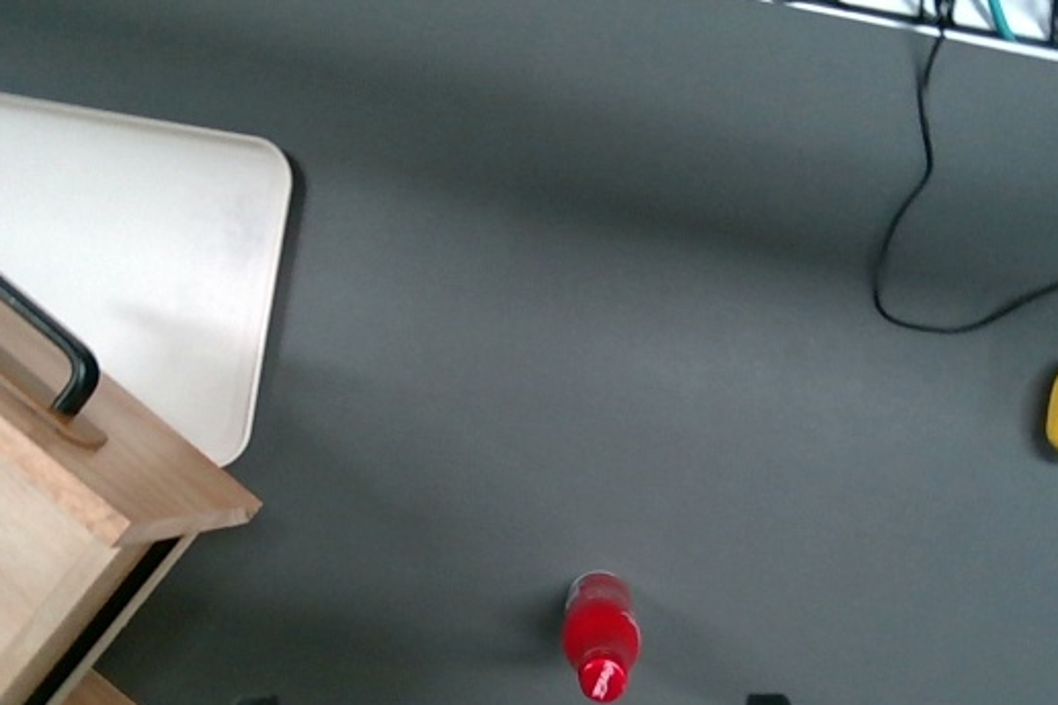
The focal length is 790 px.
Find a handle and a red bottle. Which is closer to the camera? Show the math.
Handle: at (83, 382), depth: about 37.8 cm
Red bottle: at (601, 634), depth: about 49.8 cm
Comparison: 37.8 < 49.8
Answer: handle
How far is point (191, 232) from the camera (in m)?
0.639
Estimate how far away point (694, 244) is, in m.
0.629
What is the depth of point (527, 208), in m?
0.631
